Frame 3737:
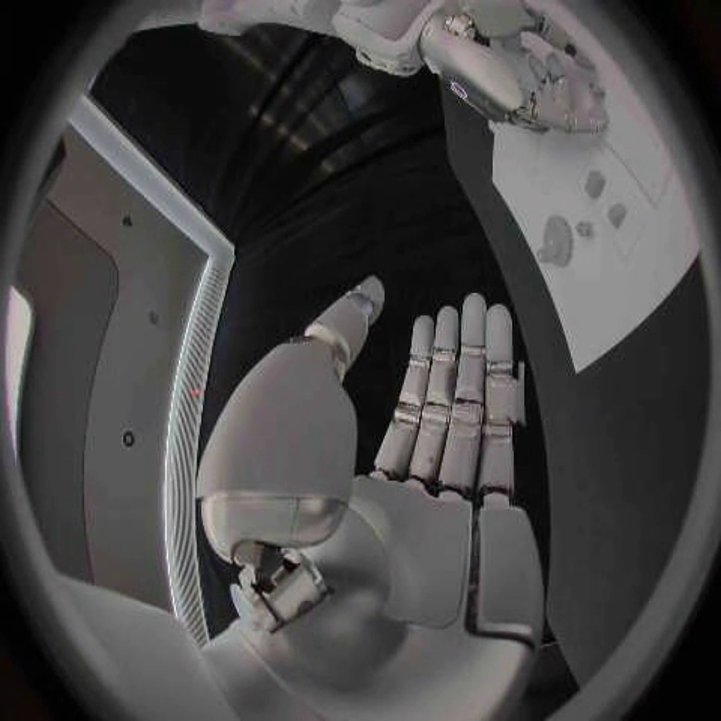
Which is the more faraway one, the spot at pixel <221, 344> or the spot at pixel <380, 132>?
spot at pixel <221, 344>
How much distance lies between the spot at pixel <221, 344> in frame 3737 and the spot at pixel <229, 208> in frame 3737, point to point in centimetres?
75.7
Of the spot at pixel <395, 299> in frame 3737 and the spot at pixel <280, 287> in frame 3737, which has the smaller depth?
spot at pixel <395, 299> in frame 3737
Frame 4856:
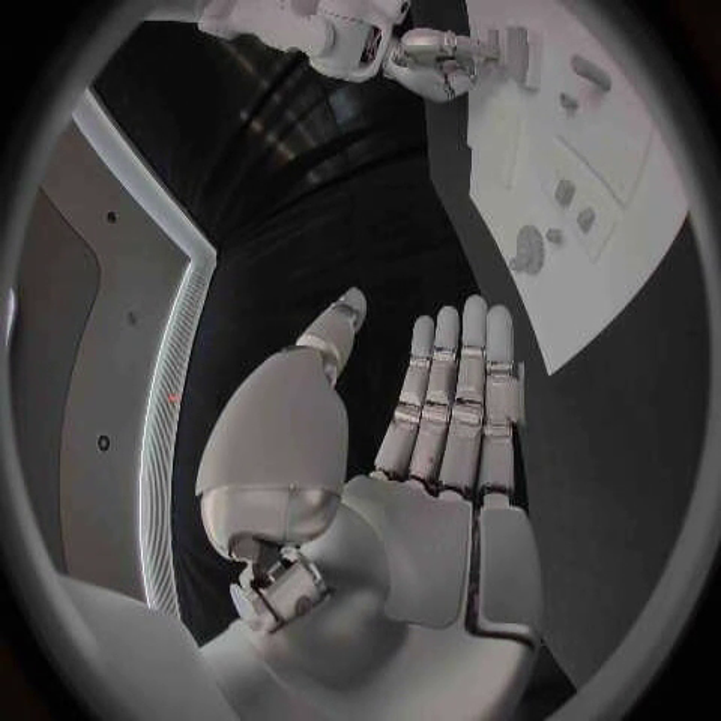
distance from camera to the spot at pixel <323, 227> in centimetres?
97.0
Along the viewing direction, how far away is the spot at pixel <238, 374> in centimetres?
87.8
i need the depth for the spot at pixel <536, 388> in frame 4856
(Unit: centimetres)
25.0
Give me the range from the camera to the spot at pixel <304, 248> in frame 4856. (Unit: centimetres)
96.5
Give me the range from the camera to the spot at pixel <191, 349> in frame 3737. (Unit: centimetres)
105.5
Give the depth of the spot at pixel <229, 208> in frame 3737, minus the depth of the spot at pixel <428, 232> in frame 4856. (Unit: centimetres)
31.6
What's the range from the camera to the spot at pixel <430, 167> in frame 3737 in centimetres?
81.4
